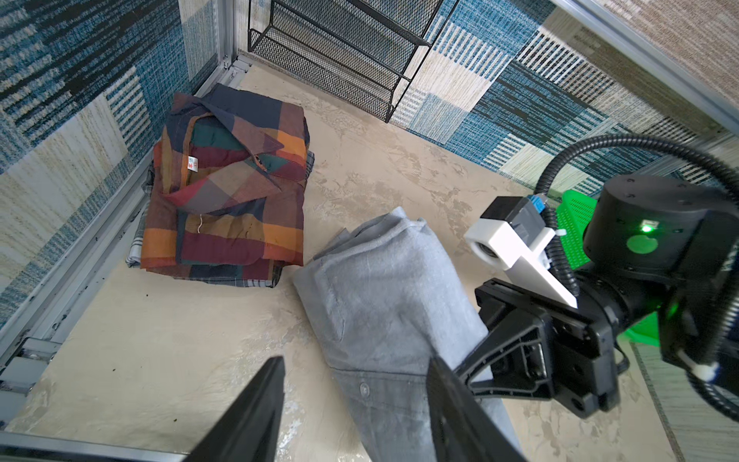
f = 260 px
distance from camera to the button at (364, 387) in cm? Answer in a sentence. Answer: The camera sees the button at (364, 387) at a depth of 25.0 cm.
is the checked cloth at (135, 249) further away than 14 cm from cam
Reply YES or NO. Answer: YES
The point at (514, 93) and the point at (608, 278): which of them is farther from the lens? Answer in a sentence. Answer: Between the point at (514, 93) and the point at (608, 278), the one lying at greater depth is the point at (514, 93).
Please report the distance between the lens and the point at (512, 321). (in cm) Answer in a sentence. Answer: The distance between the lens and the point at (512, 321) is 20.0 cm.
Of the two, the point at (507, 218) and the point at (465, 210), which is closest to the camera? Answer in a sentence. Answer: Between the point at (507, 218) and the point at (465, 210), the one more in the foreground is the point at (507, 218).
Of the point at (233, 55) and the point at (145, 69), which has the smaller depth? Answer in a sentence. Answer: Checking the point at (233, 55) against the point at (145, 69), the one with less depth is the point at (145, 69).
